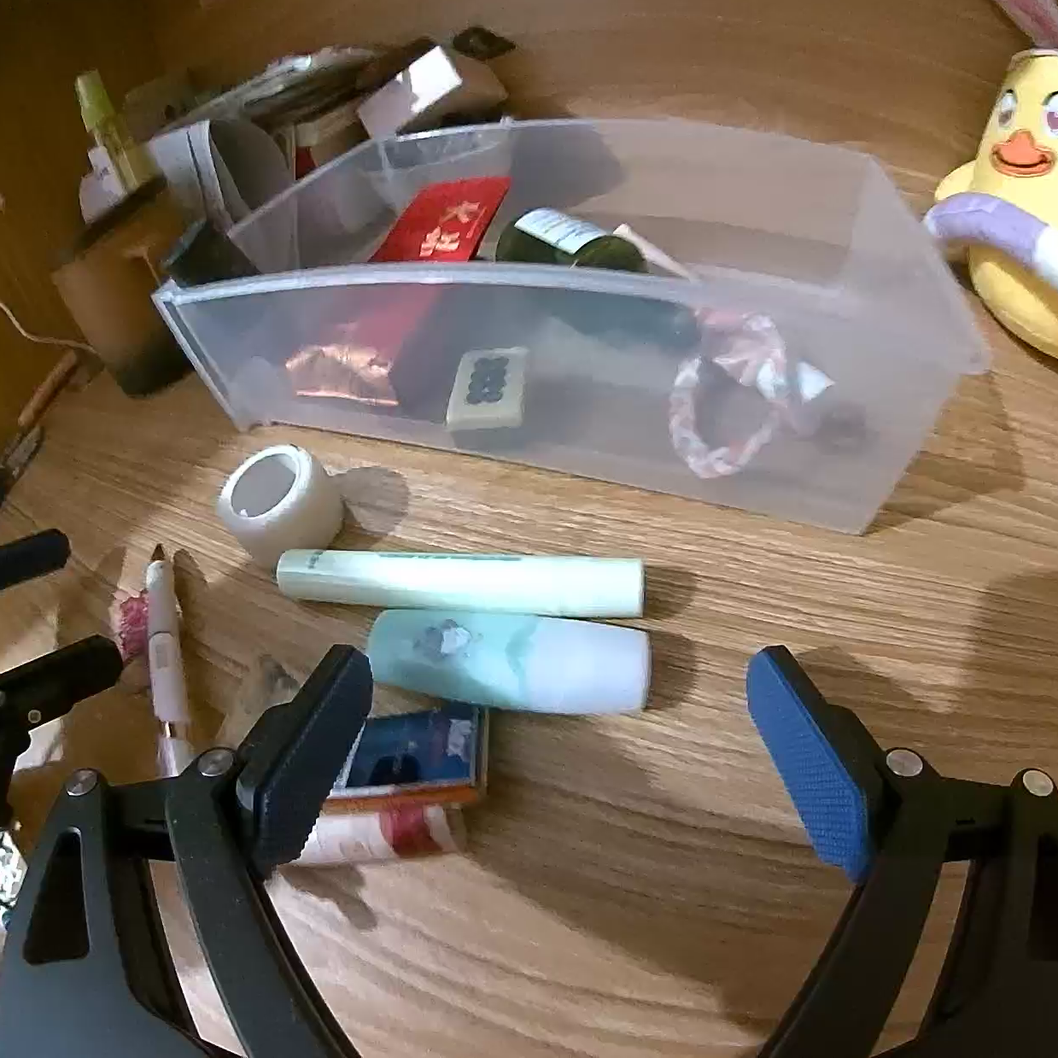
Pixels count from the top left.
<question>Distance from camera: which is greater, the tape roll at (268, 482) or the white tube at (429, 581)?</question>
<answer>the tape roll</answer>
